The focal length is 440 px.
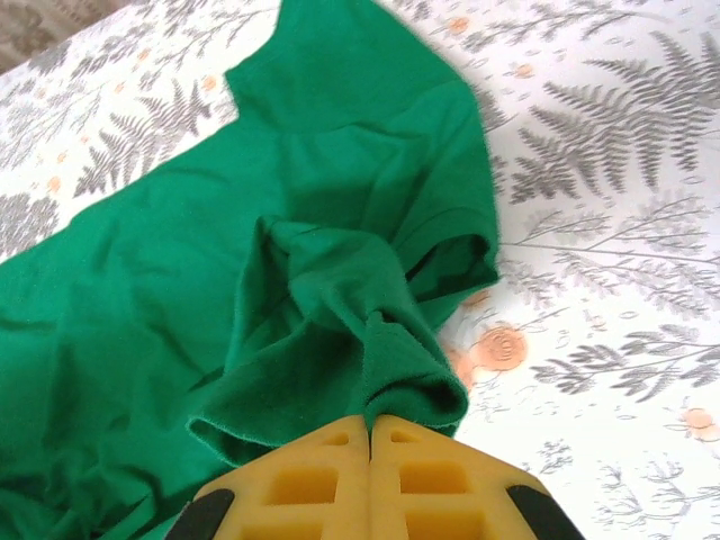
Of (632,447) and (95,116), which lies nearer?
(632,447)

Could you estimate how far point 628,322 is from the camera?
0.249 m

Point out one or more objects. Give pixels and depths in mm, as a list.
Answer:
- t-shirt (338, 248): 269 mm
- tablecloth (608, 201): 268 mm

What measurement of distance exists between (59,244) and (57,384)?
0.123 m

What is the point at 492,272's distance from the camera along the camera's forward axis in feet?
0.885

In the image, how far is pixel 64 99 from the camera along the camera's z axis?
44.8cm

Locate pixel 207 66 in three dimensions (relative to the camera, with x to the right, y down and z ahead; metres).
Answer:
(-0.142, -0.185, 0.398)

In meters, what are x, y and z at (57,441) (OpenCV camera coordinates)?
(-0.238, 0.134, 0.338)

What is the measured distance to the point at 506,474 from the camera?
66 millimetres

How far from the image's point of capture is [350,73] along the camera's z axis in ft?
1.101

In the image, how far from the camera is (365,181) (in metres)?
0.311

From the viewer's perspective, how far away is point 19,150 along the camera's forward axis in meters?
0.450

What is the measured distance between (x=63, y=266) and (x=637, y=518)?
448mm

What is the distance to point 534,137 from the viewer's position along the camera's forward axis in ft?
0.957

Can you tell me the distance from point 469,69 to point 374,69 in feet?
0.232

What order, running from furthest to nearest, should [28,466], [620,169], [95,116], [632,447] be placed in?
1. [95,116]
2. [28,466]
3. [620,169]
4. [632,447]

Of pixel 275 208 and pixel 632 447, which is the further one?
pixel 275 208

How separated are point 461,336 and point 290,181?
16.7cm
